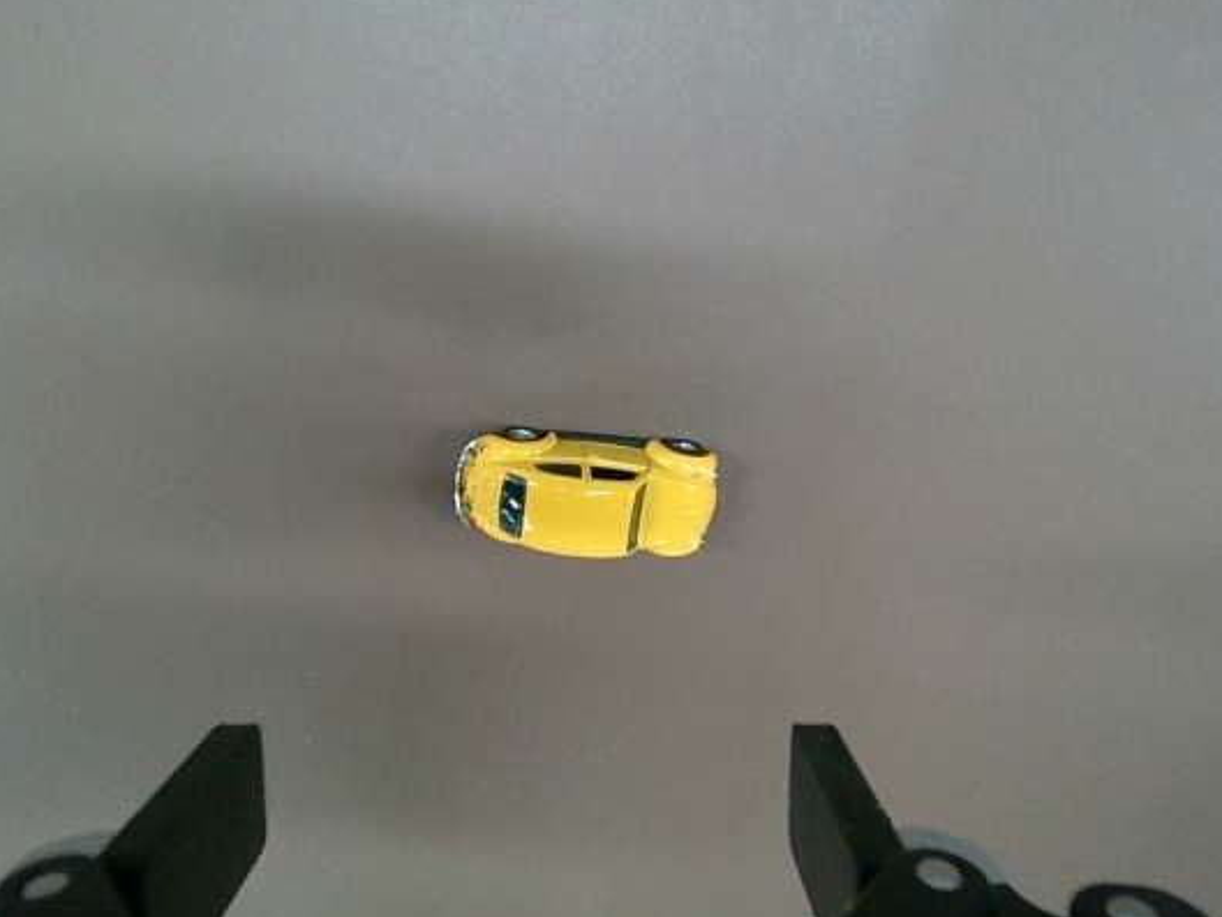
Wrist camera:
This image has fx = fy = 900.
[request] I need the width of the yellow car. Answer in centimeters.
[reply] 5.0
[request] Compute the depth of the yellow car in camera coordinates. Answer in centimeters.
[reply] 35.2
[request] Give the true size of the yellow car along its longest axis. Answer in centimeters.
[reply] 10.8
